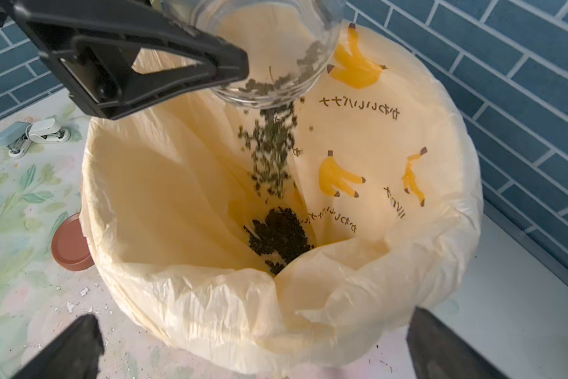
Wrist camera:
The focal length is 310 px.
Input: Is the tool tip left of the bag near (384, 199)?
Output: yes
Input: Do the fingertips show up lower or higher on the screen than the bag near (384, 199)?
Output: lower
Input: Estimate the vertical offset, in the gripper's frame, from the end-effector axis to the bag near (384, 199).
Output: down by 4.2 inches
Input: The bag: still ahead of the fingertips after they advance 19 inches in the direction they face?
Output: no
